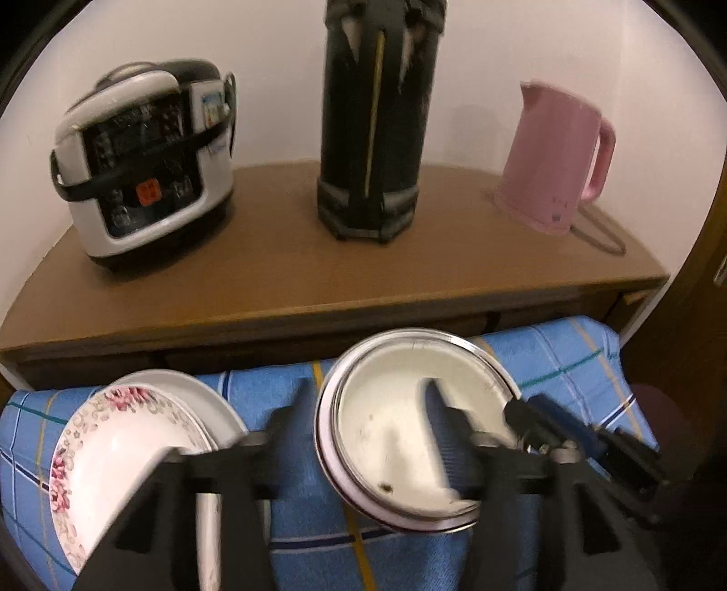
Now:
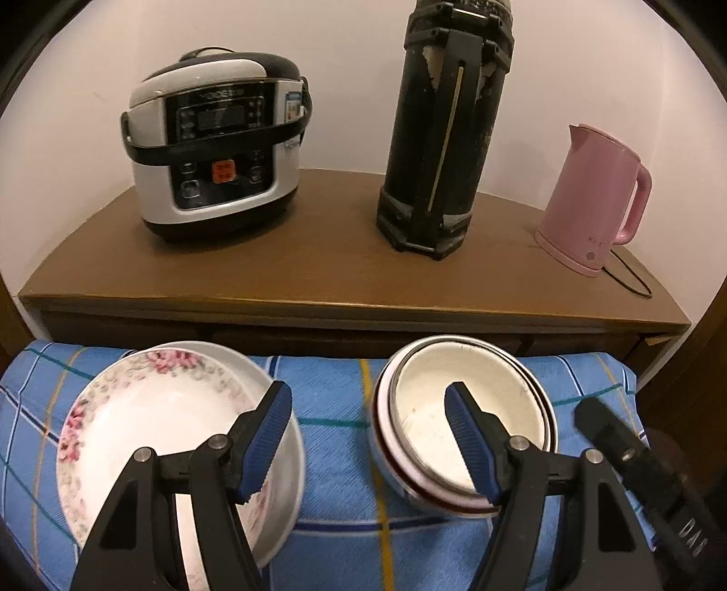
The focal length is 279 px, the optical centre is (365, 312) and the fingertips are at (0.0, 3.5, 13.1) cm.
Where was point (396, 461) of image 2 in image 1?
[343, 490]
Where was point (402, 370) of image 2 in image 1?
[345, 384]
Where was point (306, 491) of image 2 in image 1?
[273, 510]
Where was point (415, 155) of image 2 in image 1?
[344, 136]
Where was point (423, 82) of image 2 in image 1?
[345, 58]
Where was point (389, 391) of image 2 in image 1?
[332, 411]
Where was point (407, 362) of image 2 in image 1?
[350, 373]
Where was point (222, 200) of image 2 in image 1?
[155, 220]
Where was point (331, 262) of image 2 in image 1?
[270, 266]
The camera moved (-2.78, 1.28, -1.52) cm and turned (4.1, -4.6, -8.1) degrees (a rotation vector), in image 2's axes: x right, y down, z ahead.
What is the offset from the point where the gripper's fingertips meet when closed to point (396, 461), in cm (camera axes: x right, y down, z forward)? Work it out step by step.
In image 1: (343, 490)
Lens distortion: too large to triangulate
Depth ≈ 11.6 cm
Right of the camera ≈ 1.4 cm
Down from the camera ≈ 6.9 cm
From the fingertips = (right, down, depth) - fingertips = (1.4, 6.9, 11.6) - (0.0, 3.5, 13.1) = (1.4, 3.4, -1.5) cm
Would the fingertips close on that exact spot? no
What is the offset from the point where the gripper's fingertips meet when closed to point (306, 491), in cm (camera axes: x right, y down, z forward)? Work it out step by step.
In image 1: (273, 510)
Lens distortion: too large to triangulate
Depth ≈ 15.1 cm
Right of the camera ≈ -3.8 cm
Down from the camera ≈ 11.5 cm
From the fingertips = (right, down, depth) - fingertips = (-3.8, 11.5, 15.1) - (0.0, 3.5, 13.1) = (-3.8, 8.0, 2.0) cm
Would the fingertips close on that exact spot? no
